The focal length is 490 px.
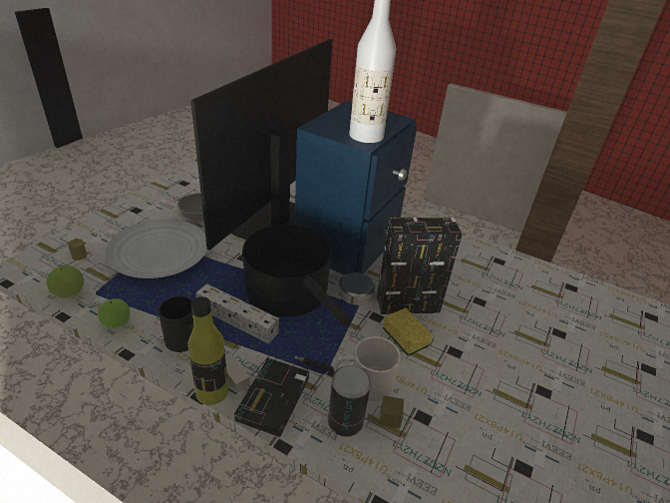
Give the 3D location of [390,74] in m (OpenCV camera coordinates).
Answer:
(0.110, -0.352, 0.971)

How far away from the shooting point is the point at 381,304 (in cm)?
111.8

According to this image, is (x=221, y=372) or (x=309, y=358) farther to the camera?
(x=309, y=358)

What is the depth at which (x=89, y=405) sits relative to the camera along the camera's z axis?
6.329 ft

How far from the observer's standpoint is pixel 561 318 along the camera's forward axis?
115.7cm

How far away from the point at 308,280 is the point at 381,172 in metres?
0.285

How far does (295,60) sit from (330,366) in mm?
727

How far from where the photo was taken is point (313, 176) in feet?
3.661

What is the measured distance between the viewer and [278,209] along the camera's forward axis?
4.296 ft

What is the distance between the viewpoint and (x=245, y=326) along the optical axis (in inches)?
40.92

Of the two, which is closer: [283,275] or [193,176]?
[283,275]

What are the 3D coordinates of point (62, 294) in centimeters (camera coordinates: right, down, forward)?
(-59.1, 9.4, 106.6)

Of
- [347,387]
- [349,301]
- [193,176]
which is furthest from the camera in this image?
[193,176]

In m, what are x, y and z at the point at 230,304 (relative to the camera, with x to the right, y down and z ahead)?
(-0.223, 0.114, 1.048)

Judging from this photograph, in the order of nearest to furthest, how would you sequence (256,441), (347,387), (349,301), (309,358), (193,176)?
1. (347,387)
2. (256,441)
3. (309,358)
4. (349,301)
5. (193,176)

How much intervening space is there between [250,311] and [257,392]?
18.9cm

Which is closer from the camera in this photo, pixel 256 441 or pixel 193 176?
pixel 256 441

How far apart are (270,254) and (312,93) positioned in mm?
457

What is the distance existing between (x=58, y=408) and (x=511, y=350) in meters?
1.732

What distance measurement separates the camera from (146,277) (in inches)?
44.66

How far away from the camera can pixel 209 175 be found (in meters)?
1.027

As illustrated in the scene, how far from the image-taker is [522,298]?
3.949ft

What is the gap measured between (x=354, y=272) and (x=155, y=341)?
0.470 metres
